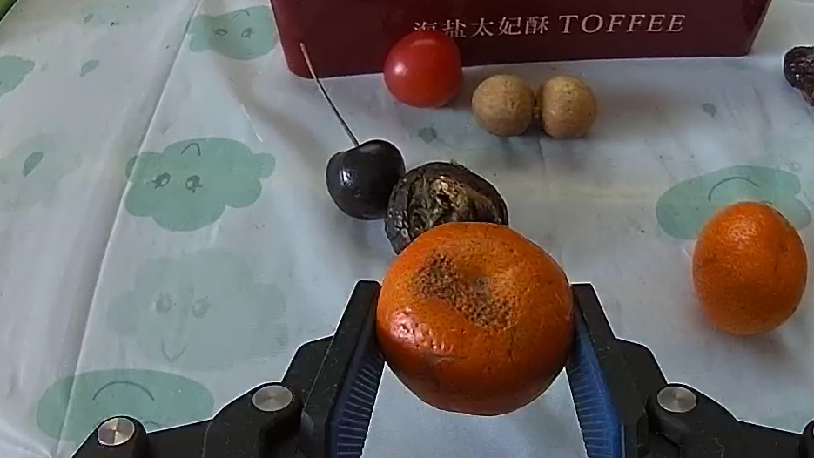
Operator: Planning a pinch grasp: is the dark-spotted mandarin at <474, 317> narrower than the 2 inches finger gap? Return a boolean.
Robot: True
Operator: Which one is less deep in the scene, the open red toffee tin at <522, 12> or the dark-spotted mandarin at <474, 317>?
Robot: The dark-spotted mandarin.
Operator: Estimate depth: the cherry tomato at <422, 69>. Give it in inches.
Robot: Approx. 7.8 inches.
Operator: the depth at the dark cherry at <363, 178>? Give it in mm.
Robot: Approx. 169 millimeters.
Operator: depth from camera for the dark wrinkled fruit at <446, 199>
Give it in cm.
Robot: Approx. 15.5 centimeters.
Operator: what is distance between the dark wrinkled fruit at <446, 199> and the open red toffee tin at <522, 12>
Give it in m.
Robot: Approx. 0.096 meters.
